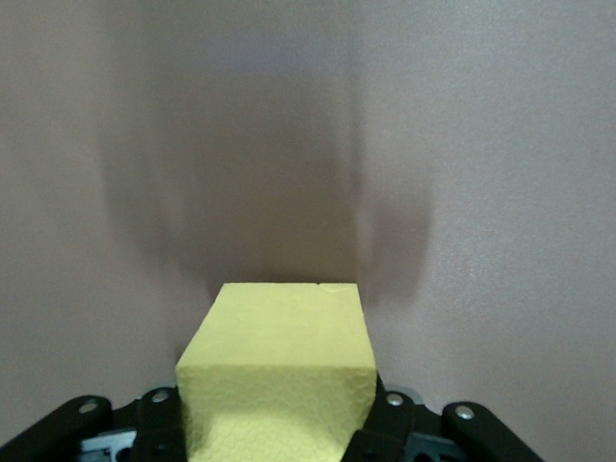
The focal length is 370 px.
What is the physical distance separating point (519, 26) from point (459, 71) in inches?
0.93

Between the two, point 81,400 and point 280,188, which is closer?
point 81,400

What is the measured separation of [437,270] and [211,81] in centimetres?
12.3

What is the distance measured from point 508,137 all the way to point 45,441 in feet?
0.566

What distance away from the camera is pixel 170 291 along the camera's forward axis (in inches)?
7.22

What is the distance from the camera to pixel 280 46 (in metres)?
0.146

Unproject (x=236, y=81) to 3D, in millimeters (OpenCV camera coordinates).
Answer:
(-31, -63, 152)

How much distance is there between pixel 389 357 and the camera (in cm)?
17.2

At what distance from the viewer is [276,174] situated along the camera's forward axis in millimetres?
159

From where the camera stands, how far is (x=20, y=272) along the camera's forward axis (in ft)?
0.648

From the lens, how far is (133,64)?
0.158 m

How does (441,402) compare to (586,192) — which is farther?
(441,402)

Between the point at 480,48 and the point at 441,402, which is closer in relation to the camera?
the point at 480,48

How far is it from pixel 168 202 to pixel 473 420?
0.146 m

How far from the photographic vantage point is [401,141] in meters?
0.147

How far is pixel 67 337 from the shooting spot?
0.668 feet

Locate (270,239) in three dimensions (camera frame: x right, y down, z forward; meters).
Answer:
(-0.018, 0.002, 0.167)
